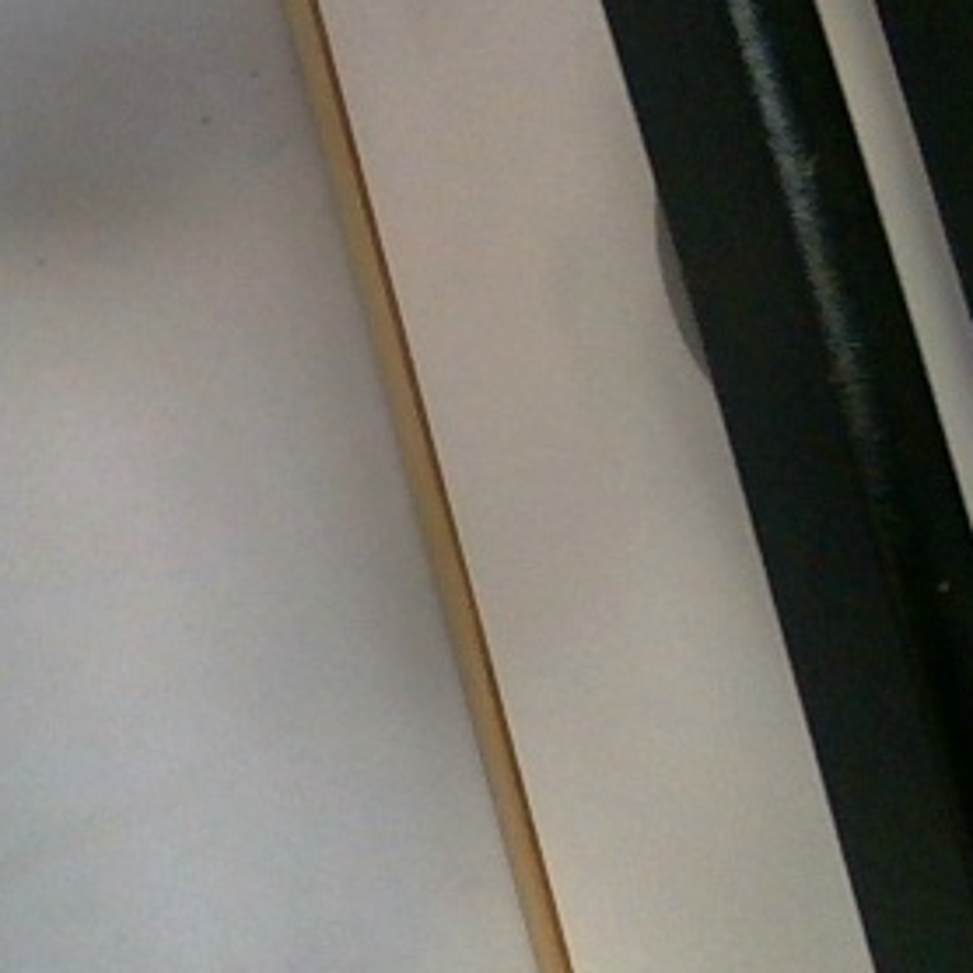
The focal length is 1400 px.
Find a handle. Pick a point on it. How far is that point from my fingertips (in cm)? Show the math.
Where the fingertips would meet: at (457, 742), depth ≈ 10.0 cm
Handle: at (768, 453), depth ≈ 8.7 cm
Forward = object depth - fingertip depth = 8.7 - 10.0 = -1.3 cm
Right of the fingertips ≈ 1.8 cm
Down from the fingertips ≈ -2.1 cm
Distance = √(forward² + right² + down²) = √((-1.3)² + 1.8² + (-2.1)²) = 3.1 cm
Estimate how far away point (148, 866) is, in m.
0.220
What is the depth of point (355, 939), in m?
0.228
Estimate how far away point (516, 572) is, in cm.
21.1
